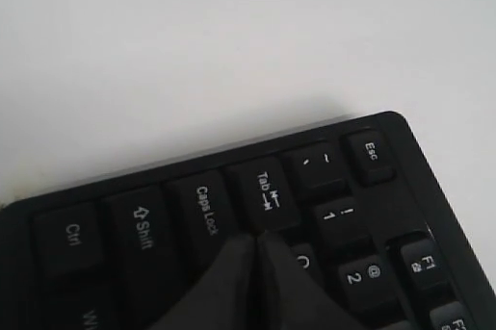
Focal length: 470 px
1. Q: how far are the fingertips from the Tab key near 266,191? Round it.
About 3 centimetres.
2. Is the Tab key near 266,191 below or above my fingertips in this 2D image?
Above.
